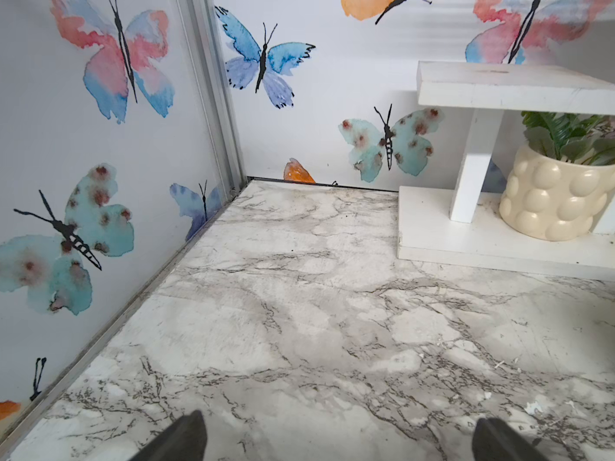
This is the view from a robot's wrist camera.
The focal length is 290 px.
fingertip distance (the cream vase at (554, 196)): 0.322 m
